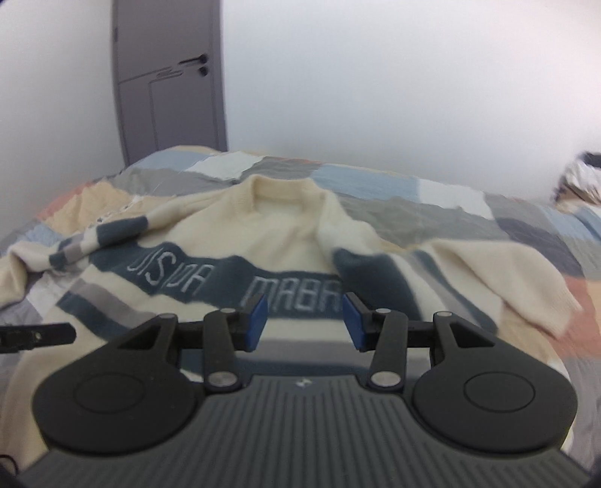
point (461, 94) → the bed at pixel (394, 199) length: 68.8 cm.
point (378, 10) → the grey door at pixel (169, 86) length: 110.8 cm.
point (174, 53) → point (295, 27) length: 67.9 cm.
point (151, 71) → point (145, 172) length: 96.9 cm.
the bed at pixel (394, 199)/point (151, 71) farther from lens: Point (151, 71).
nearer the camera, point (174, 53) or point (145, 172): Point (145, 172).
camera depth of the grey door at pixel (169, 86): 123.2 cm.
